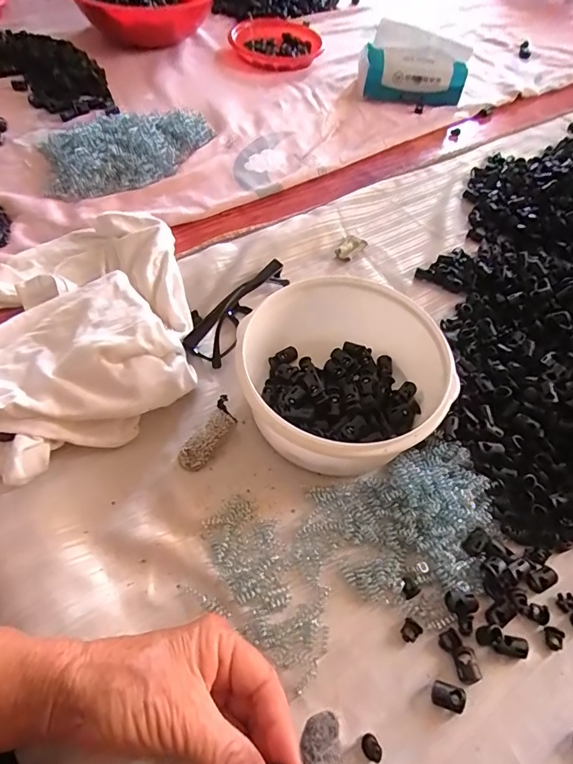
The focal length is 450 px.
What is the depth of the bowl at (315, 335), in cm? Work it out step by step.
Opposite edges: (237, 375), (458, 375)
Actual span ≈ 17.6 cm
Span in pixels = 458 − 237 = 221 px
Distance from the camera = focal length × actual span / span in pixels = 450 × 17.6 / 221 = 35.8 cm
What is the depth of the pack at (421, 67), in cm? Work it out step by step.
Opposite edges: (359, 58), (469, 58)
Actual span ≈ 16.9 cm
Span in pixels = 469 − 359 = 110 px
Distance from the camera = focal length × actual span / span in pixels = 450 × 16.9 / 110 = 69.1 cm
